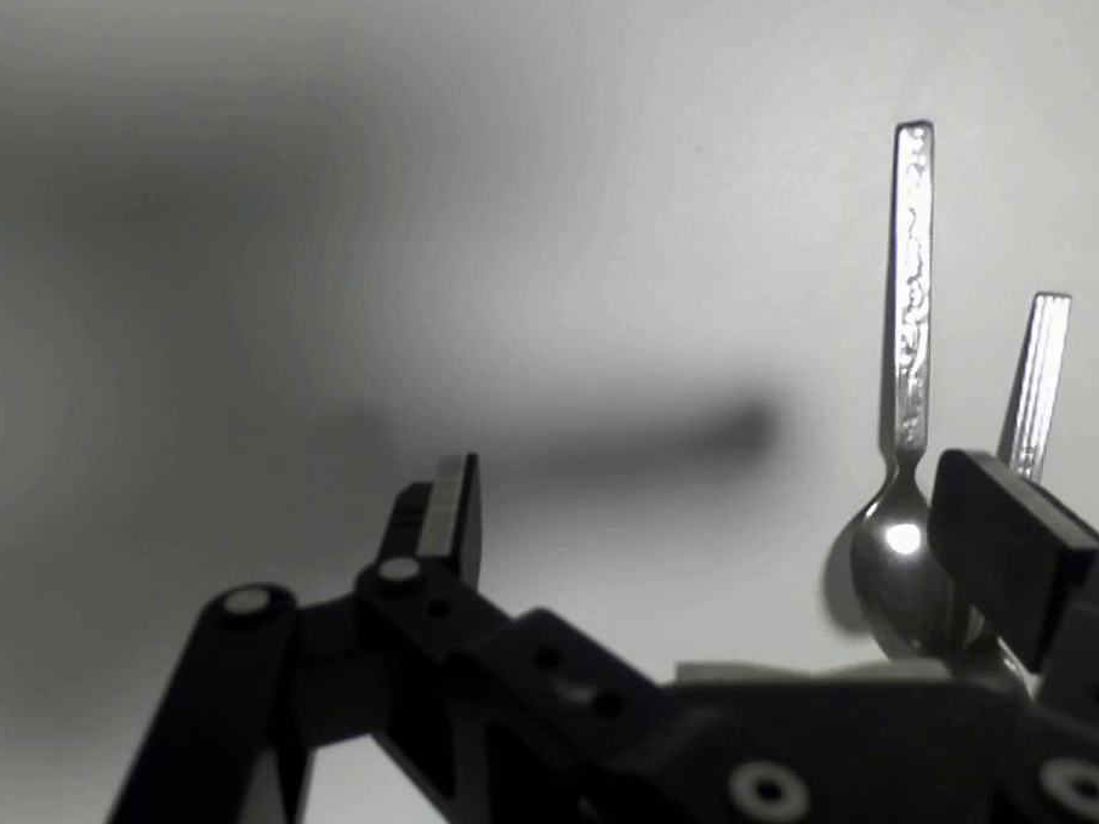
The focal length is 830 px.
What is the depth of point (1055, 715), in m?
0.078
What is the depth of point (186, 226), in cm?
18.6
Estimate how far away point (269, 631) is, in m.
0.102
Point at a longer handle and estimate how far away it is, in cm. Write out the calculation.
Location: (916, 134)
Edge pixels: (907, 456), (914, 123)
Size in the image = √((914 - 907)² + (456 - 123)²) = 333 px
Physical size ≈ 7.9 cm
Distance from the camera = focal length × physical size / size in the image = 830 × 7.9 / 333 = 19.7 cm
